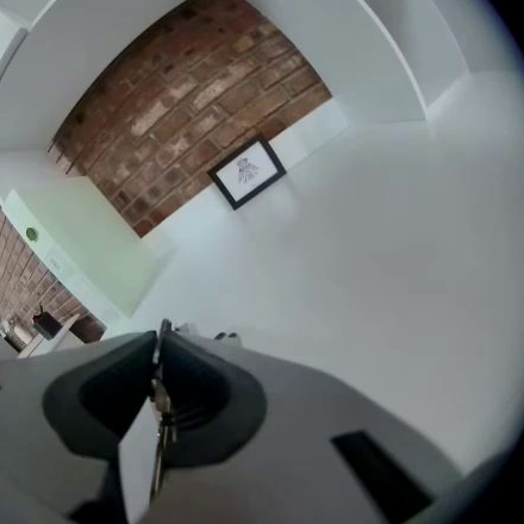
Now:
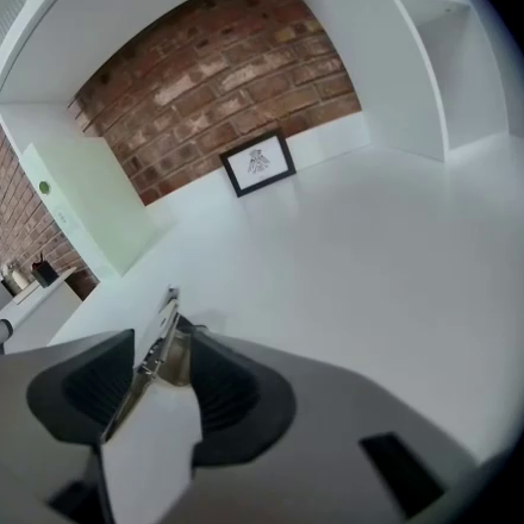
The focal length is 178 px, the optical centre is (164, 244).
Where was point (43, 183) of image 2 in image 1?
[30, 230]
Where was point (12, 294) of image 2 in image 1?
[17, 350]
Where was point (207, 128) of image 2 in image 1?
[188, 149]
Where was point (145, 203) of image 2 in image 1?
[140, 235]
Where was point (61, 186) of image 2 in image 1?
[49, 230]
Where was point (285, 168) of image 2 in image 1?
[274, 171]
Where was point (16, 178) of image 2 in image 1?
[5, 230]
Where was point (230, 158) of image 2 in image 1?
[219, 173]
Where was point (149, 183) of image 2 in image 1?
[140, 215]
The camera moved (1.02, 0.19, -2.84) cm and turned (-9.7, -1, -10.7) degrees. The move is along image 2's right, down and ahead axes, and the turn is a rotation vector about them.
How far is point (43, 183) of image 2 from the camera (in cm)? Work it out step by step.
In image 1: (30, 230)
Lens distortion: too large to triangulate
Estimated depth ≈ 29.5 cm
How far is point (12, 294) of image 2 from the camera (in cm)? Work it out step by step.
In image 1: (17, 350)
Lens distortion: too large to triangulate
Estimated depth ≈ 174.7 cm
